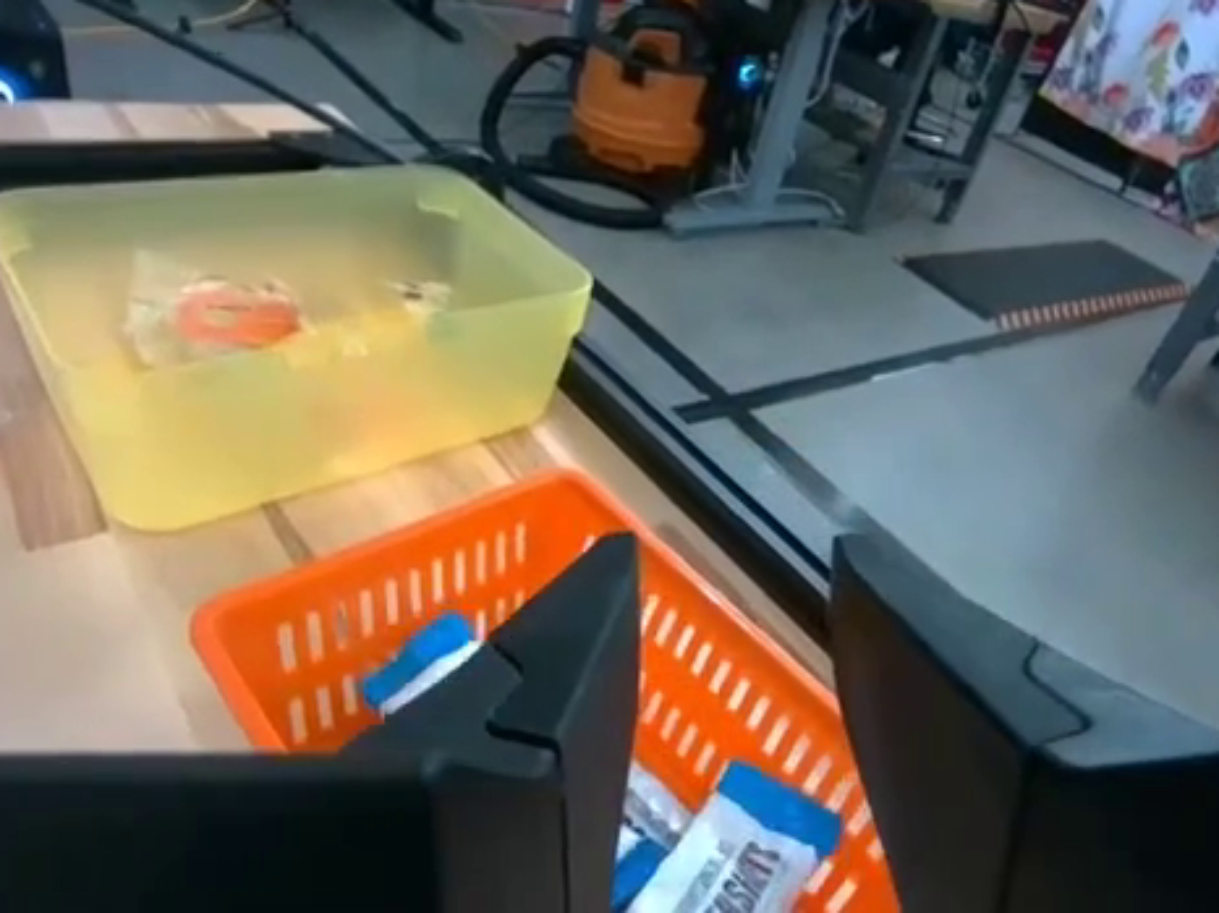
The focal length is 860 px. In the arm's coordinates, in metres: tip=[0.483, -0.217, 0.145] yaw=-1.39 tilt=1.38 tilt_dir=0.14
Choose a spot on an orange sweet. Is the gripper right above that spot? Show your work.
Orange sweet: at (228, 315)
Spot straight below the gripper: below the image
Error right in the image ≈ -0.176 m
Error up in the image ≈ 0.243 m
Image right, in the arm's axes = (cos(yaw), sin(yaw)) = (cos(-1.39), sin(-1.39)) = (0.180, -0.984)
Image up, in the arm's axes = (-sin(yaw), cos(yaw)) = (0.984, 0.180)
Move = error right × image right + error up × image up = -0.176 × (0.180, -0.984) + 0.243 × (0.984, 0.180) = (0.207, 0.217) m
Target = tip + move = (0.483, -0.217) + (0.207, 0.217) = (0.690, 0.000) m
Distance to move = √(0.207² + 0.217²) = 0.300 m
Lined up (within 0.02 m)? 0.300 ≥ 0.02, so no
